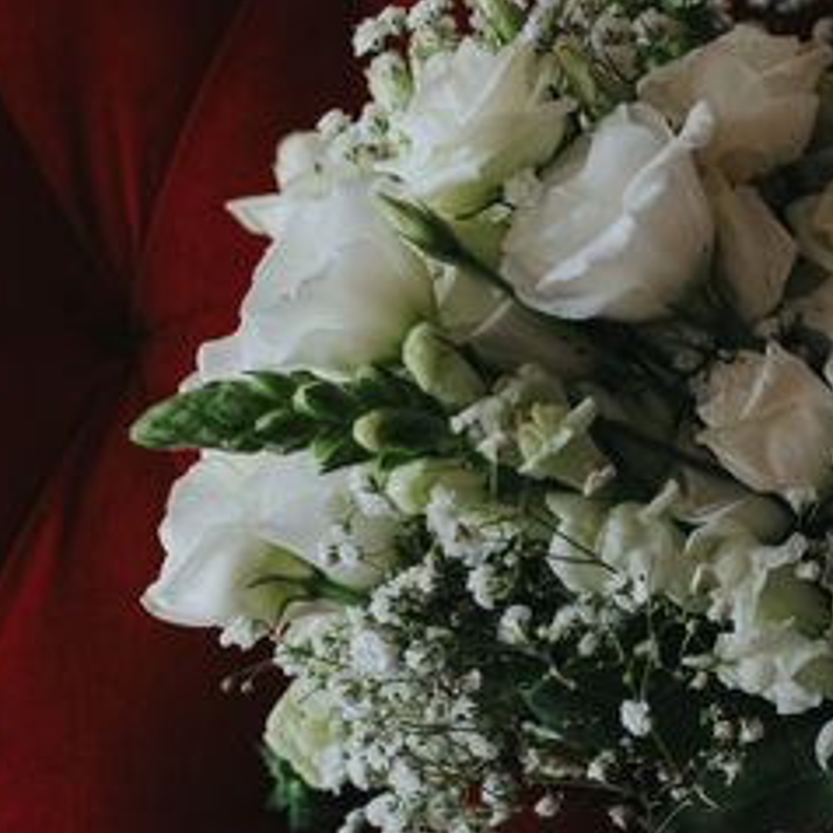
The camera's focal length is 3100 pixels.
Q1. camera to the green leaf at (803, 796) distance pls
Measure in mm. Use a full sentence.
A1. The estimated depth of the green leaf at (803, 796) from the camera is 712 millimeters.

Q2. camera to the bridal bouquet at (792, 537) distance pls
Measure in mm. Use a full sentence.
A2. The estimated depth of the bridal bouquet at (792, 537) from the camera is 649 millimeters.

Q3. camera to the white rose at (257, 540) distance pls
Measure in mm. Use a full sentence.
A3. The estimated depth of the white rose at (257, 540) from the camera is 664 millimeters.

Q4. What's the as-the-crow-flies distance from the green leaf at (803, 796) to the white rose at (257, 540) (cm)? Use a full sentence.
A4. From the green leaf at (803, 796) to the white rose at (257, 540) it is 14.0 centimeters.

